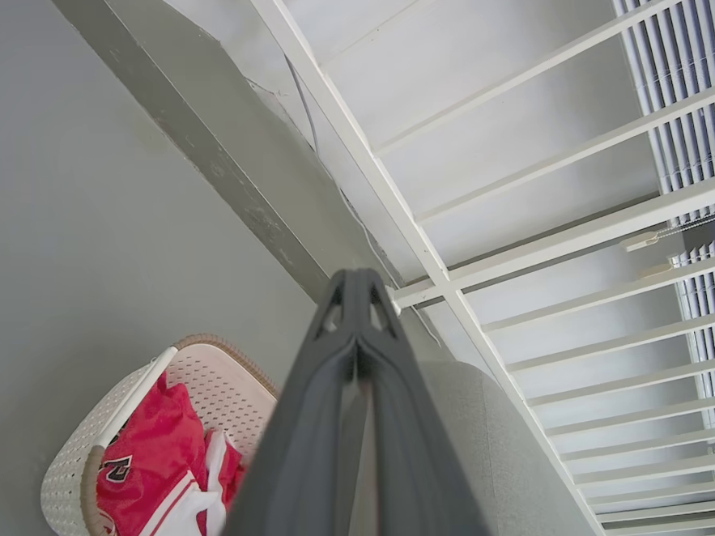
d(pixel x=61, y=265, pixel x=599, y=266) (m)	1.222
Euclidean pixel x=331, y=142–pixel x=202, y=73 (m)	0.377
distant one of pixel x=569, y=411, pixel x=599, y=266	pixel x=569, y=411
Euclidean pixel x=569, y=411–pixel x=205, y=450 (m)	1.225
